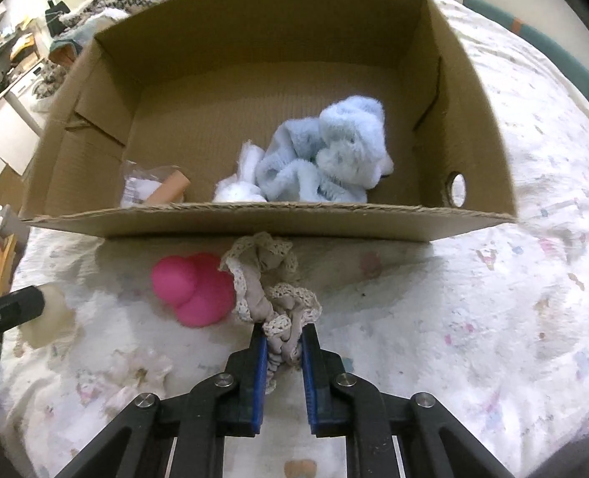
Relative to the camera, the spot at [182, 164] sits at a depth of 20 centimetres.
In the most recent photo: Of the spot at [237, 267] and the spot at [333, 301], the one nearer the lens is the spot at [237, 267].
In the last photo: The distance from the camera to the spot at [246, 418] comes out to 6 centimetres.
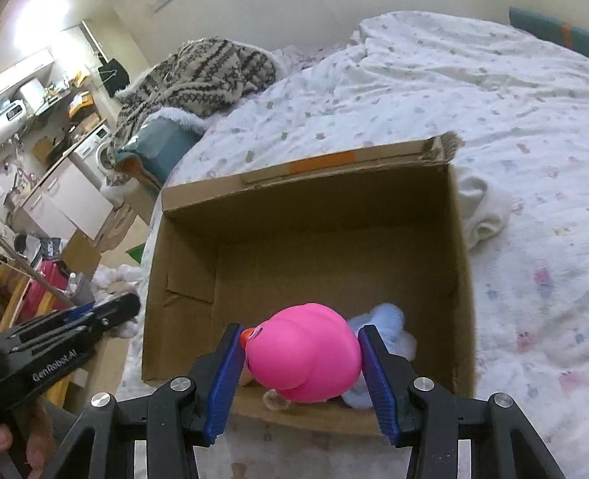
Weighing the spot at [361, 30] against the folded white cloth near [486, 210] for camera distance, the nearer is the folded white cloth near [486, 210].
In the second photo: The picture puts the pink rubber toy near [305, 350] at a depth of 9 centimetres.
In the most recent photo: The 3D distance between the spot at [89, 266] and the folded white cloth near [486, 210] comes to 241 centimetres.
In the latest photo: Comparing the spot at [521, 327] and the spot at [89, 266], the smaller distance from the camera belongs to the spot at [521, 327].
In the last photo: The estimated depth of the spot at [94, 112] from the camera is 225 centimetres.
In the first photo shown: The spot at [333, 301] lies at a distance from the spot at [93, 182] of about 22 centimetres.
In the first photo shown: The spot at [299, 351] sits 11 centimetres from the camera.
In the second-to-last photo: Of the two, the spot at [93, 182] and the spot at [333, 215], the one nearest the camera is the spot at [333, 215].
